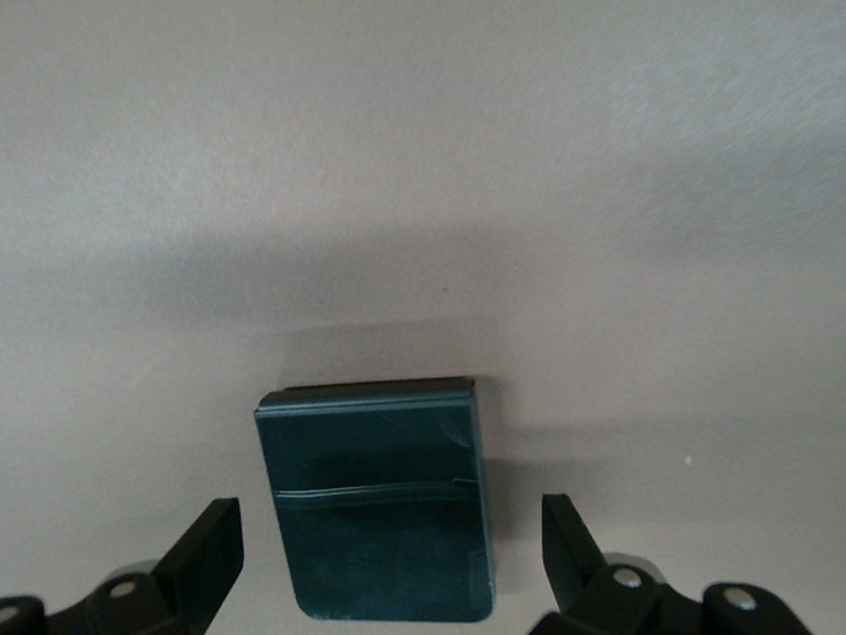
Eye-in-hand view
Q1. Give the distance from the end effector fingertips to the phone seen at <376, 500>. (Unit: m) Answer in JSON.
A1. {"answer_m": 0.006}

